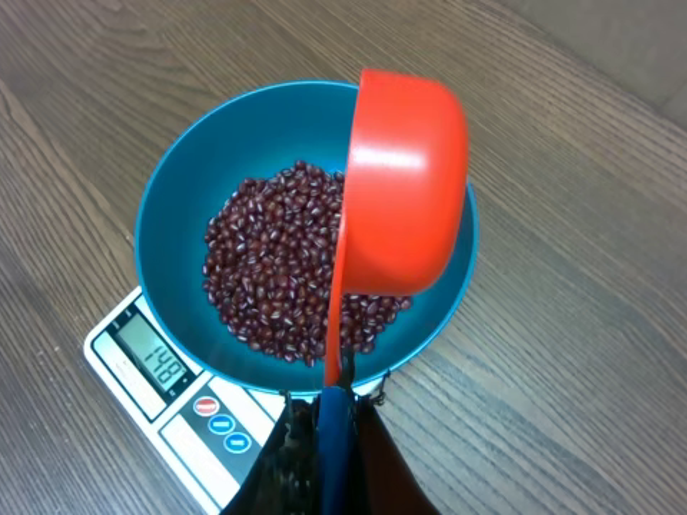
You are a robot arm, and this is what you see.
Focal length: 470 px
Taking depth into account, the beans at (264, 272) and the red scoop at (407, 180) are 0.166 meters apart.
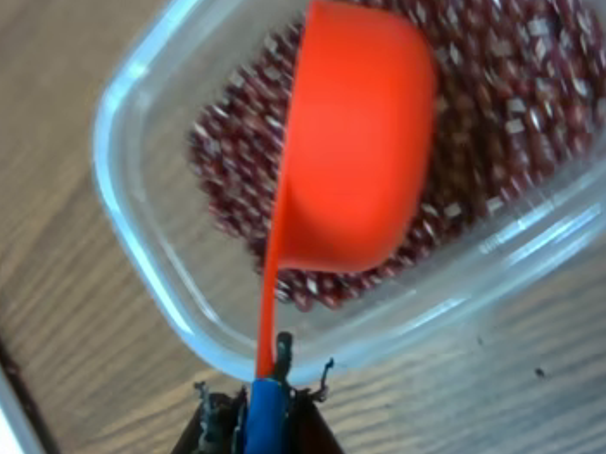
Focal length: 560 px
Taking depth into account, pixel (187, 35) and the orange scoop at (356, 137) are 0.071 meters apart.
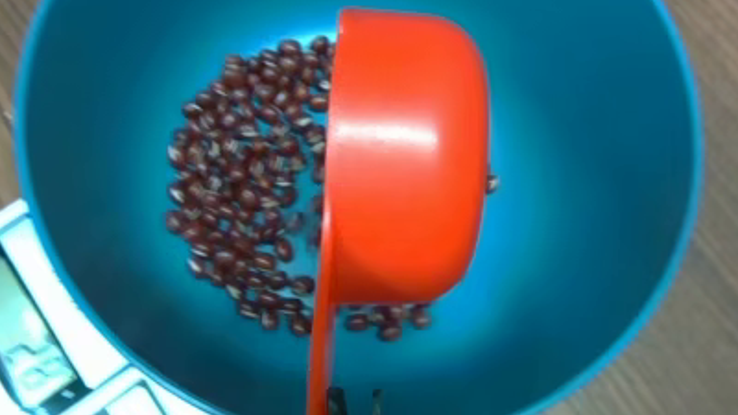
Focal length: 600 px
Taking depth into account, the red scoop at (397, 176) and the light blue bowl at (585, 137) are 0.102 meters apart.
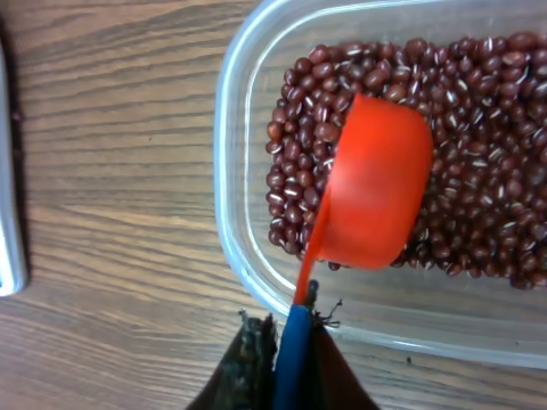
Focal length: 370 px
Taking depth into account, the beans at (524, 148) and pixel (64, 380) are 0.311 meters apart.
